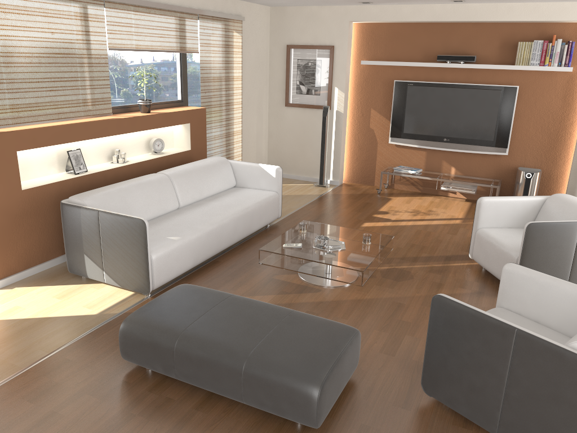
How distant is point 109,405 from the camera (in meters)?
2.69

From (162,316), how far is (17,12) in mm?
2693

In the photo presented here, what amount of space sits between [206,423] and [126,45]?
376 cm

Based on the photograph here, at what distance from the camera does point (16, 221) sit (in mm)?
4019

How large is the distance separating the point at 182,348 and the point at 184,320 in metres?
0.21

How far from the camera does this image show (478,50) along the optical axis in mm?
6464

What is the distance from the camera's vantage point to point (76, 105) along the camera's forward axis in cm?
447

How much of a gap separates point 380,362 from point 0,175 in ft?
10.3

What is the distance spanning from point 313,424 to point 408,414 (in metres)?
0.58

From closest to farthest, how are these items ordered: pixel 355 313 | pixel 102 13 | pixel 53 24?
pixel 355 313 → pixel 53 24 → pixel 102 13

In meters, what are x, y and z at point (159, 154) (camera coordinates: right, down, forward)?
(-1.45, -0.69, 5.60)

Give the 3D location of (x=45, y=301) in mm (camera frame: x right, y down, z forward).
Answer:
(-1836, 645, 3774)

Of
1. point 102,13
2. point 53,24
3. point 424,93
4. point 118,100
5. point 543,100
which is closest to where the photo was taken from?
point 53,24

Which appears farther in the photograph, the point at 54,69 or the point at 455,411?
the point at 54,69

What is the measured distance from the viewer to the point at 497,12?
6.04 meters

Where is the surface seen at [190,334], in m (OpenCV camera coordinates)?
(-0.54, 0.65, 2.76)

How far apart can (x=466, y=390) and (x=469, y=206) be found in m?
4.48

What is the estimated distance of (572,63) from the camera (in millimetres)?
6054

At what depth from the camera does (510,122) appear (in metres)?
6.44

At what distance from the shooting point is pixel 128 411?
265cm

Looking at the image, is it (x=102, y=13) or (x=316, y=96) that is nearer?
(x=102, y=13)

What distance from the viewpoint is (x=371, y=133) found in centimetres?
738

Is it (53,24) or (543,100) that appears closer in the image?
(53,24)
